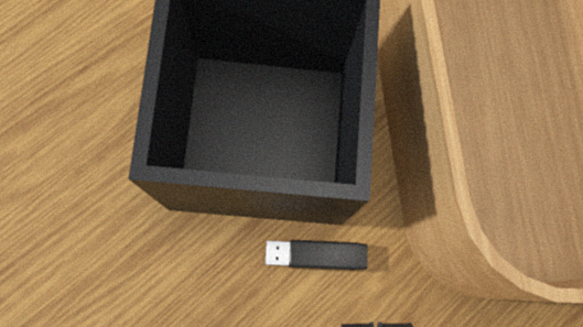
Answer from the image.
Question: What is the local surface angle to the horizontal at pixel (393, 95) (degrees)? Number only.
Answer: 90

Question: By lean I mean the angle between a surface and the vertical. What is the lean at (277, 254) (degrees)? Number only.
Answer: 90

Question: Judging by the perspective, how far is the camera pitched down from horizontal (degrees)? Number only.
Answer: 75

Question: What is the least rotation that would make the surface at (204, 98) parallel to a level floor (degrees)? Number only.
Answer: 0

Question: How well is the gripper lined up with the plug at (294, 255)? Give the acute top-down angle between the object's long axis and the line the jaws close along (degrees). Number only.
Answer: 3

